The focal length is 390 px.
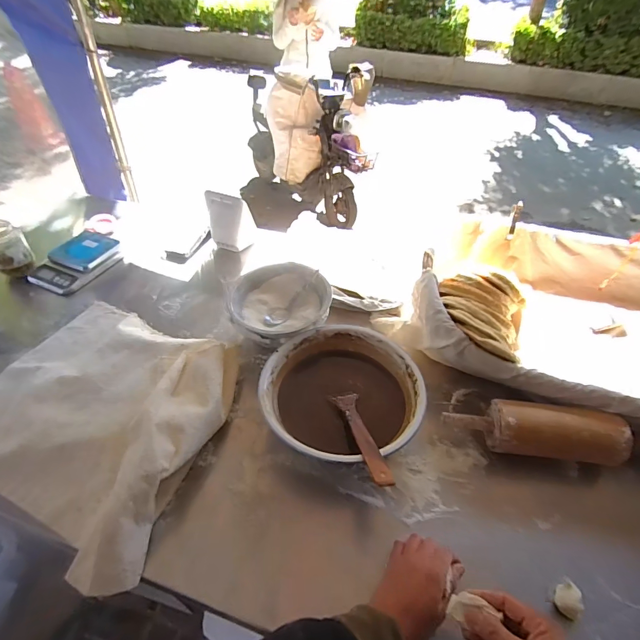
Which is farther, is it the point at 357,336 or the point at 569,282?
the point at 569,282

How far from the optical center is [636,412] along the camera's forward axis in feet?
1.906

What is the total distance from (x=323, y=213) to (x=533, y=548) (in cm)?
244.3

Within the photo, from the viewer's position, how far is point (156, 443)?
1.725ft

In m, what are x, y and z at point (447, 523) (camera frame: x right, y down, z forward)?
(0.180, 0.287, 0.552)

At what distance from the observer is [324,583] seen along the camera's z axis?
1.662ft

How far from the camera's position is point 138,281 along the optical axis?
88.8 cm

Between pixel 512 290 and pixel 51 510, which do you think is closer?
pixel 51 510

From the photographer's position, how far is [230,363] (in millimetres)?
677

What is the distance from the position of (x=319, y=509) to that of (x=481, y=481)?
0.245m

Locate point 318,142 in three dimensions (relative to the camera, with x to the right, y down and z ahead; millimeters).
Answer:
(-8, -1087, 2391)

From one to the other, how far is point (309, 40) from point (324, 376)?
245.4 centimetres

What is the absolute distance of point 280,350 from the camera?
0.656 metres

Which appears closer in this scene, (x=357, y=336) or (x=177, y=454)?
(x=177, y=454)

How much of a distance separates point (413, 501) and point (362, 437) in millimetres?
126

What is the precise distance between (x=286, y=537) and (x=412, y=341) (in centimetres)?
40.3

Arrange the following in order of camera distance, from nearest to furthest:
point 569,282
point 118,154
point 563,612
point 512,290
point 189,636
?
point 563,612
point 512,290
point 569,282
point 189,636
point 118,154

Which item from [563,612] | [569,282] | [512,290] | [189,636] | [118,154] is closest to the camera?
[563,612]

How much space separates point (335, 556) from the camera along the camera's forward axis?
52.8 centimetres

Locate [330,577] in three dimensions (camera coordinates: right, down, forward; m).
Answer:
(0.013, 0.337, 0.513)

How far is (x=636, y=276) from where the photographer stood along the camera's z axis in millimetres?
880

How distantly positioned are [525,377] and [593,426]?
10.7cm

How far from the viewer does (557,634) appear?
0.468 metres
